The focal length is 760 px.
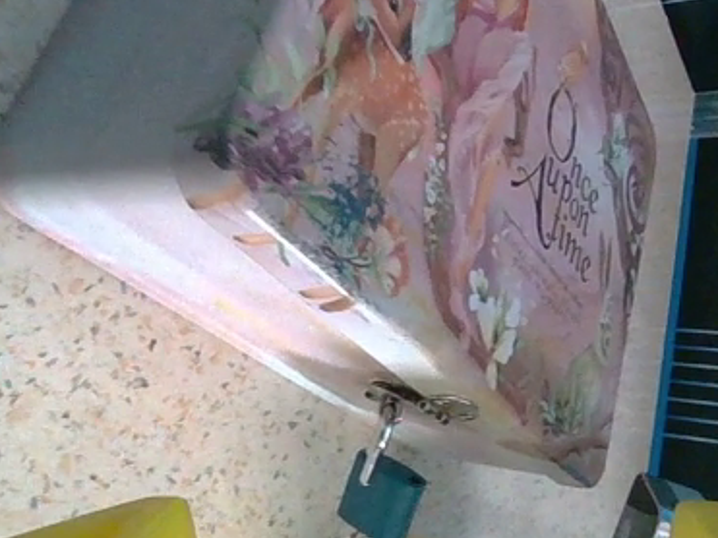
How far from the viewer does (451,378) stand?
210 mm

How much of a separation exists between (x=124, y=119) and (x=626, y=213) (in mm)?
236

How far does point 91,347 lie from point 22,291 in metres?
0.026

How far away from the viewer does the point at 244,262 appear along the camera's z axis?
0.555 ft

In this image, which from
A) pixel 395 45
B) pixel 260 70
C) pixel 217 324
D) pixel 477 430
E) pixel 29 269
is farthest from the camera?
pixel 477 430

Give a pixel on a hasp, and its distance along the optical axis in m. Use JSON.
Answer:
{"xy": [420, 403], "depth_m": 0.236}

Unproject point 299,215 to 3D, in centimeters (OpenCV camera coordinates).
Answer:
(-1.2, -1.1, 15.3)

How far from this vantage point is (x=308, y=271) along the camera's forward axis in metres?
0.162

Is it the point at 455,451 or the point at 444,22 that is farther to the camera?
the point at 455,451

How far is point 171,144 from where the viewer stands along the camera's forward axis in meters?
0.144

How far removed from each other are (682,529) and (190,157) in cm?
10.1

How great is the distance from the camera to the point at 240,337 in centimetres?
24.1

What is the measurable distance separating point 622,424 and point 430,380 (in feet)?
1.442

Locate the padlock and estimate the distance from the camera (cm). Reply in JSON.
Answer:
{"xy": [380, 498], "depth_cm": 24.4}

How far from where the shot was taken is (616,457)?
589 mm

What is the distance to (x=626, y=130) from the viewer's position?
0.324 metres

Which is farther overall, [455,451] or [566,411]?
[455,451]

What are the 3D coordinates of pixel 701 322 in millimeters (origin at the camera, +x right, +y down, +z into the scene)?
(355, 55, 753)

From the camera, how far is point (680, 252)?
0.762m
